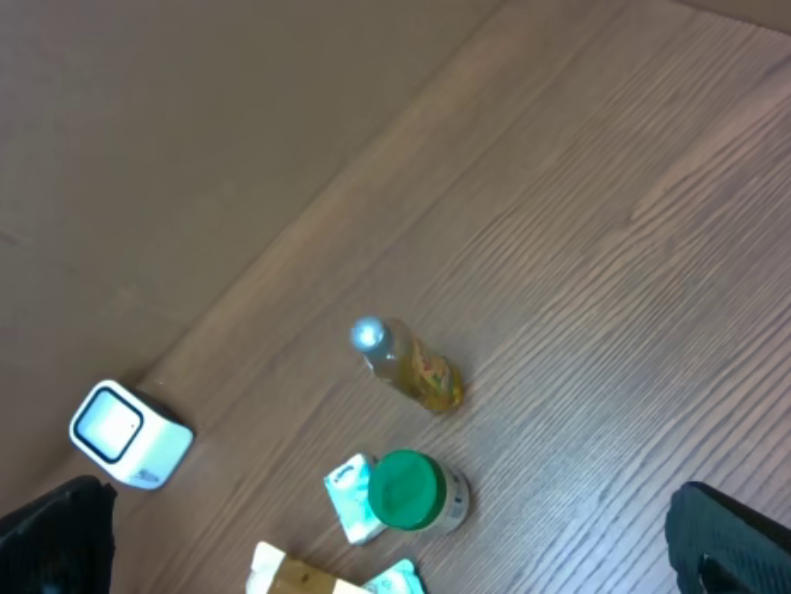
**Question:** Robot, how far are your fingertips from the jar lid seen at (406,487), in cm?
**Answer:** 39.4 centimetres

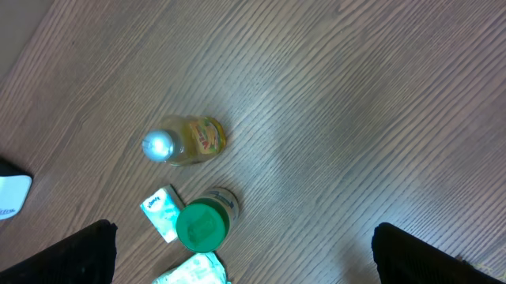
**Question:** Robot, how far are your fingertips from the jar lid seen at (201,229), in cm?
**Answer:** 25.0 centimetres

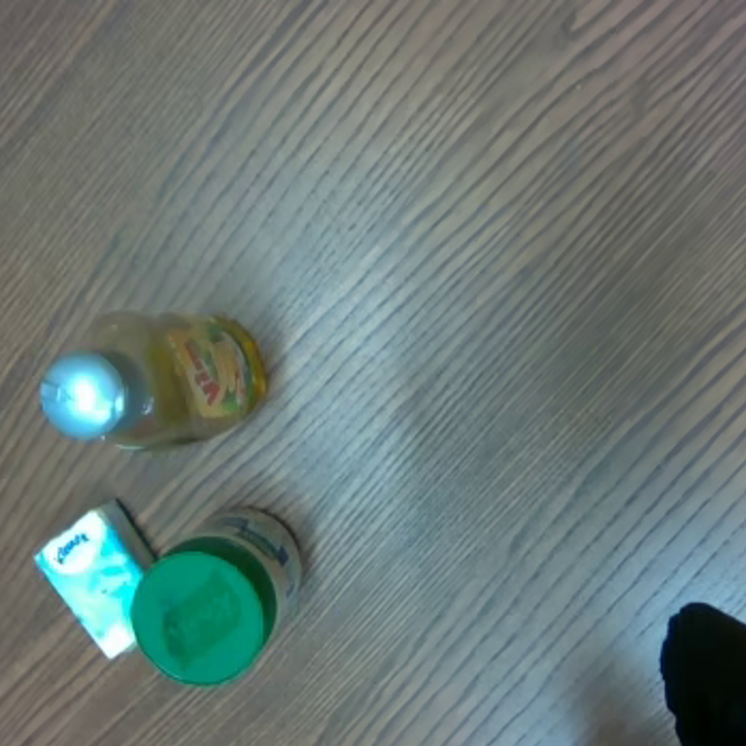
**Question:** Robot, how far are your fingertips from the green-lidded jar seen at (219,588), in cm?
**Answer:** 24.0 centimetres

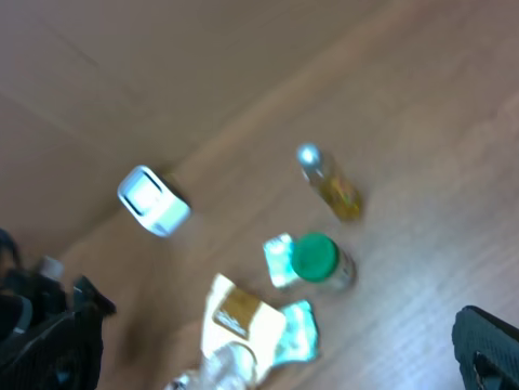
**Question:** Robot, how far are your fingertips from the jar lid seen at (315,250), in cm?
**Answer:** 38.7 centimetres

